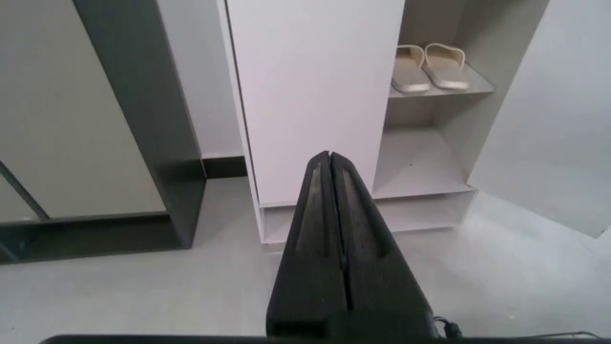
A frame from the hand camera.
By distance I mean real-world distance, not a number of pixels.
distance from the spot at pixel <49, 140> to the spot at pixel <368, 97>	53.1 centimetres
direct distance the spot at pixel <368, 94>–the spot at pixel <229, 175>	54.9 centimetres
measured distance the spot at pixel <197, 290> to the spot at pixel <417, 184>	54.4 centimetres
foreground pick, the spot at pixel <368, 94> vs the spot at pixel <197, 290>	The spot at pixel <368, 94>
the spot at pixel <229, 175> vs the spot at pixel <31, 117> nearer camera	The spot at pixel <31, 117>
